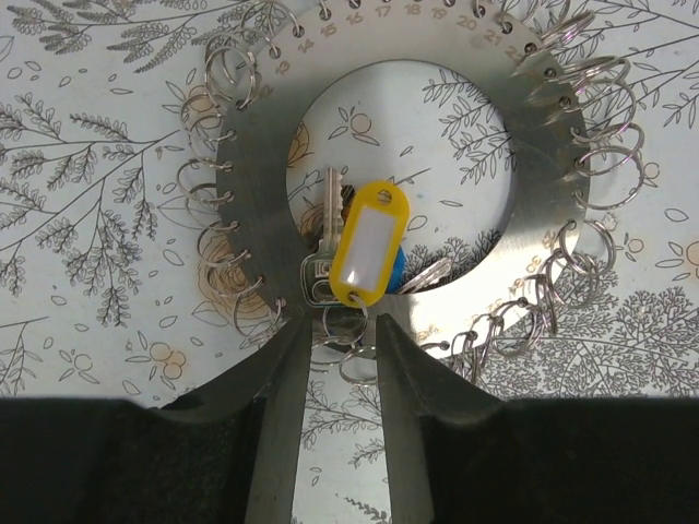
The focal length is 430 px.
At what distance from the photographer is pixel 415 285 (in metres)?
0.169

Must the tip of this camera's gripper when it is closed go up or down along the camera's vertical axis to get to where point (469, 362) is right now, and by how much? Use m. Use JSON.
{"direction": "down", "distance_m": 0.020}

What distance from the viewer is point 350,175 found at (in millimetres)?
166

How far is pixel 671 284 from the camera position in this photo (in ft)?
0.532

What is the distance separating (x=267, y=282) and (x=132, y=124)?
0.084m

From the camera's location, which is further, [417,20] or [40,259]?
[40,259]

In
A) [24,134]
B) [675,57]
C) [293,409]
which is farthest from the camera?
[24,134]

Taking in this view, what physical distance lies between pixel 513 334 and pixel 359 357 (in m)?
0.063

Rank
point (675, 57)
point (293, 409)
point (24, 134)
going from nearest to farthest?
1. point (293, 409)
2. point (675, 57)
3. point (24, 134)

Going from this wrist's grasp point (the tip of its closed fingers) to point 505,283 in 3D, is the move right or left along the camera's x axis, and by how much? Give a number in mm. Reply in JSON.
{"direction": "right", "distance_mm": 63}

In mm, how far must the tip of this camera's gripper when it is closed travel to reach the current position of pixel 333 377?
40

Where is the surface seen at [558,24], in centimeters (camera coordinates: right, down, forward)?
(7.5, -8.8, 15.3)

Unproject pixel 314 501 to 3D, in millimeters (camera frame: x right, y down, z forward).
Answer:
(-17, 104, 187)

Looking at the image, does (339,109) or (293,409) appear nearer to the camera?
(293,409)

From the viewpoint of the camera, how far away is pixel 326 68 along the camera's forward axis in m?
0.160

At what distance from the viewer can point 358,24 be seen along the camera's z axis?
15.7cm

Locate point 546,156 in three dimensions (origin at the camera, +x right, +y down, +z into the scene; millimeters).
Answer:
(73, -41, 158)

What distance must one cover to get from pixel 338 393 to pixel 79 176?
0.141m

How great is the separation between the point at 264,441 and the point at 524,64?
0.154 metres

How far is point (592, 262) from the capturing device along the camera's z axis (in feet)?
0.536

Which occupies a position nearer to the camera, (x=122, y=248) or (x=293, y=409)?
(x=293, y=409)

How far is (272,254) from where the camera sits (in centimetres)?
16.3

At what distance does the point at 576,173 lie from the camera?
159mm

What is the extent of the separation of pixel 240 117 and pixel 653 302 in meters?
0.175

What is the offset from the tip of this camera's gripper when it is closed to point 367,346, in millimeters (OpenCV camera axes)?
(10, 13, 23)

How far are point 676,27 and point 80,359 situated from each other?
27.0 cm

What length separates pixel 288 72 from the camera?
0.522 feet
